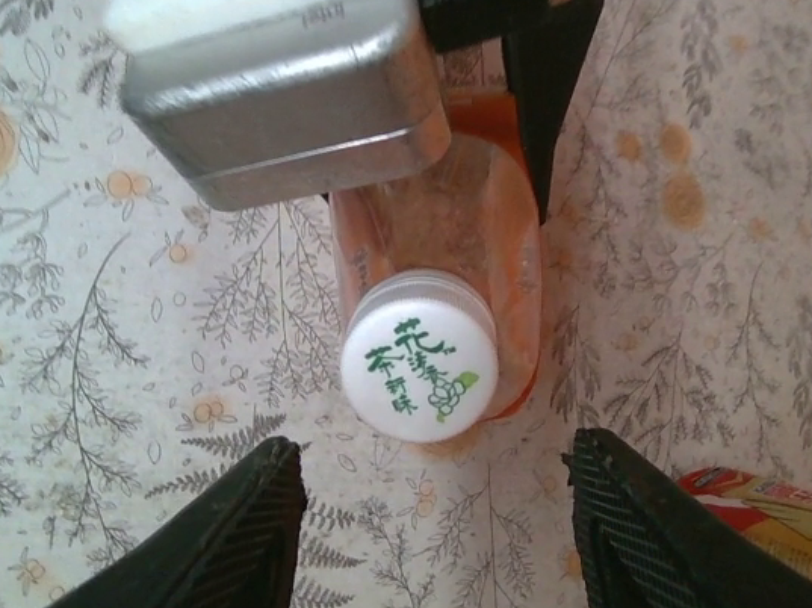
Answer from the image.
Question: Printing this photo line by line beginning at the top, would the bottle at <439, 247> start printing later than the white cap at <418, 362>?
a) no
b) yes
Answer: a

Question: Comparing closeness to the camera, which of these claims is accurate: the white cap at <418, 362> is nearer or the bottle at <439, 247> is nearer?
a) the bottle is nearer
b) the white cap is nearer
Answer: b

